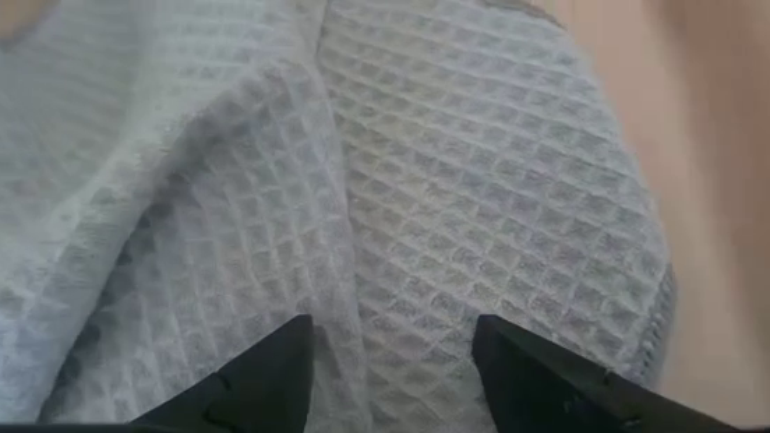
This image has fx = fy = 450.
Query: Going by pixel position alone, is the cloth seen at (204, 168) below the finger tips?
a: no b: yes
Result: a
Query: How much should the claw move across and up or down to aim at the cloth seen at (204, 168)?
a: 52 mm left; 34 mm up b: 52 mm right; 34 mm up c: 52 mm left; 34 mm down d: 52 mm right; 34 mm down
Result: a
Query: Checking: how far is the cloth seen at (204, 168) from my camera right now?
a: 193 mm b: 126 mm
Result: b
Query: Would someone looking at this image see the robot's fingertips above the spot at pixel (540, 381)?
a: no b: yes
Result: b
